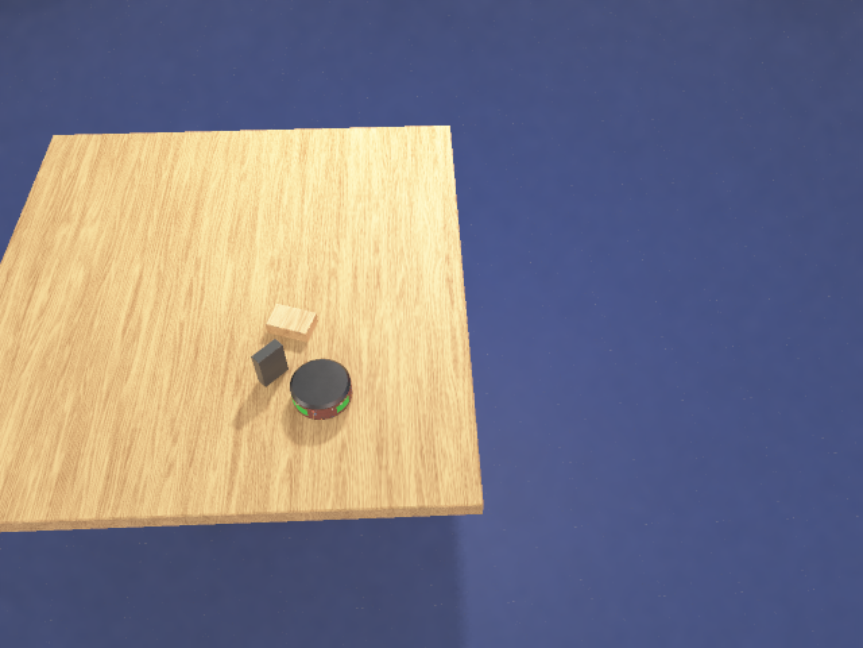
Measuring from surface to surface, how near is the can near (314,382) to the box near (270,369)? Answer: 2.7 cm
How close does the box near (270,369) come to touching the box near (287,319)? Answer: 4.6 cm
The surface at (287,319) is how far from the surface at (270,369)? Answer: 9.8 cm
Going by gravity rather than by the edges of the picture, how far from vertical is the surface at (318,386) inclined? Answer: 90°
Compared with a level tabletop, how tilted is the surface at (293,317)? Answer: 0°
